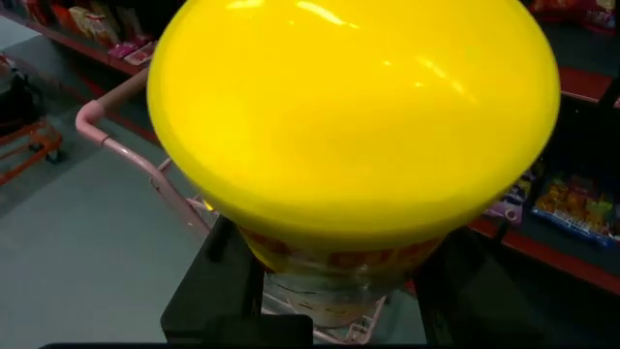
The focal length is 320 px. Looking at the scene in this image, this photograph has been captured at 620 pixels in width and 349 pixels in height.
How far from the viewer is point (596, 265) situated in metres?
0.73

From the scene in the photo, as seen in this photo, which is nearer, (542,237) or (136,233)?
(542,237)

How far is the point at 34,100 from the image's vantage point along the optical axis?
83.30 inches

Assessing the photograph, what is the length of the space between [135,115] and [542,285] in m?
2.17

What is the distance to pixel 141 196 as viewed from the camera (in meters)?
1.61

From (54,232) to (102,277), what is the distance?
1.335ft

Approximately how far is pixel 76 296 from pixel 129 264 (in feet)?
0.73

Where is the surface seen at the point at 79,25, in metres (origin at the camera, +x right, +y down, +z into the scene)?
(-1.261, -0.853, 1.715)

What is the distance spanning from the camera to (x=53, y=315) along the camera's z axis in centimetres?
126.5

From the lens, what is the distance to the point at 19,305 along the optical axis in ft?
4.27

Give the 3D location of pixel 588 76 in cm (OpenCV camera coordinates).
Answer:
(45.1, -17.3, 51.6)

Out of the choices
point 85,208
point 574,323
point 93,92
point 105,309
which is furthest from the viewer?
point 93,92

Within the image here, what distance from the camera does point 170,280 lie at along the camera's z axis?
1334mm

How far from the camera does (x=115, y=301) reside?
1293mm

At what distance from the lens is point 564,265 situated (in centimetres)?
75.6

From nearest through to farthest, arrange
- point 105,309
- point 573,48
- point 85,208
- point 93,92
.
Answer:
point 573,48, point 105,309, point 85,208, point 93,92

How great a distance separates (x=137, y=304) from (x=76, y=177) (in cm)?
89.4

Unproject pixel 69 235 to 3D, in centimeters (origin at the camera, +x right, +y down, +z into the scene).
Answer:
(-115.3, 25.3, 150.3)

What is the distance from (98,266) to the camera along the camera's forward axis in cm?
139.6

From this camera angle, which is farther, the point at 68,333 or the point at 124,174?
the point at 124,174

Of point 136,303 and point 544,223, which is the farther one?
point 136,303

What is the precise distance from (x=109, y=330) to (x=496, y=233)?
1389mm

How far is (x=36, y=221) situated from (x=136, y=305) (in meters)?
0.78
